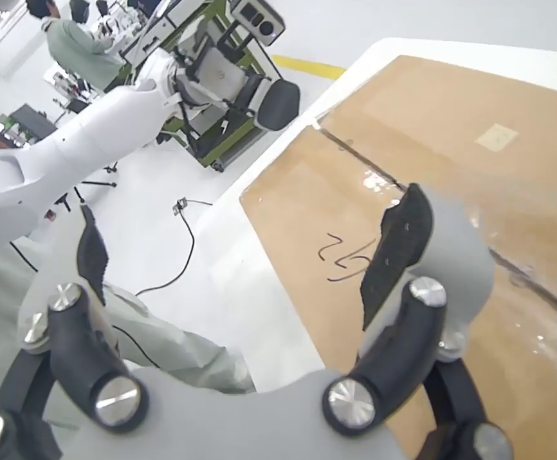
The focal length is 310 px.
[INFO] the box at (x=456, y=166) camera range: 22 centimetres.
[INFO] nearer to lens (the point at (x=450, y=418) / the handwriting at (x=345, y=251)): The point at (x=450, y=418).
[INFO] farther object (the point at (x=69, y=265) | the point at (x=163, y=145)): The point at (x=163, y=145).
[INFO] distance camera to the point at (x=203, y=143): 194 centimetres.
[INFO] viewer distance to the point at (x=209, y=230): 65 centimetres.
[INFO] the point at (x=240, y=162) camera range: 191 centimetres.
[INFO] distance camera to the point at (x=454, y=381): 8 centimetres.
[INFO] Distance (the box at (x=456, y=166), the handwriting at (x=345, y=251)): 10 centimetres.
